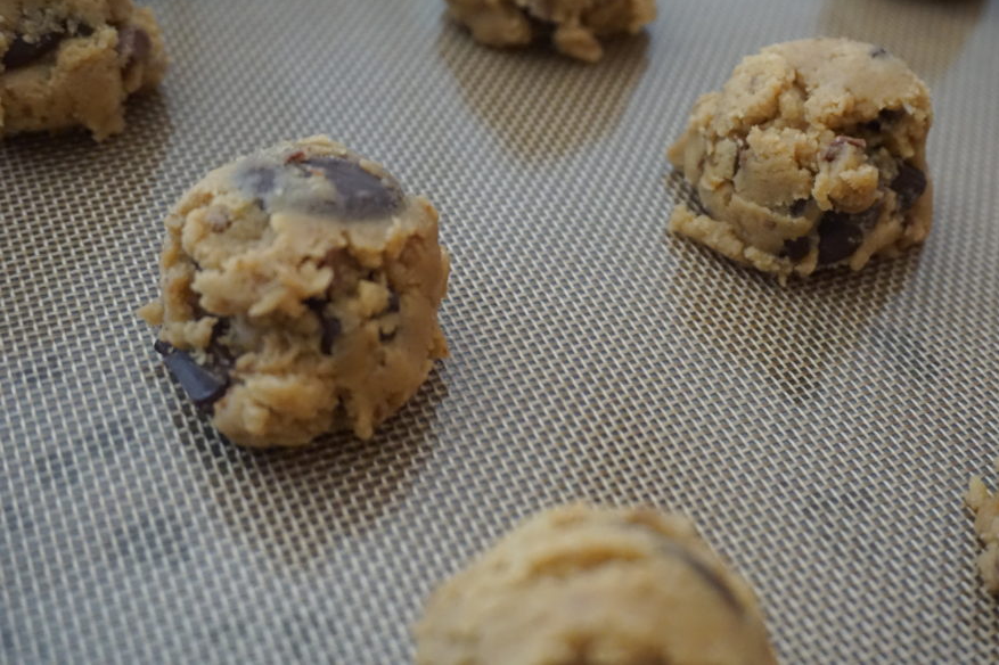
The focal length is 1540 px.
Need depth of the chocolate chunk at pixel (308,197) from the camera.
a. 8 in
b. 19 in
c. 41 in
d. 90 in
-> a.
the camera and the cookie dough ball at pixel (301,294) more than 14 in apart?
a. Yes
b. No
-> b.
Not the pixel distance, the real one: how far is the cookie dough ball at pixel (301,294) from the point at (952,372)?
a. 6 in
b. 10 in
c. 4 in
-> c.
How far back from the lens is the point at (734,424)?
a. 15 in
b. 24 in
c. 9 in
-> c.
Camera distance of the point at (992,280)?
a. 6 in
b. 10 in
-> b.
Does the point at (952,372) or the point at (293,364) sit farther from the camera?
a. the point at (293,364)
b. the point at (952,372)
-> b.
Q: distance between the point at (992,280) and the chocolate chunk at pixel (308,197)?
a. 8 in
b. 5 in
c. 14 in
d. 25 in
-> b.
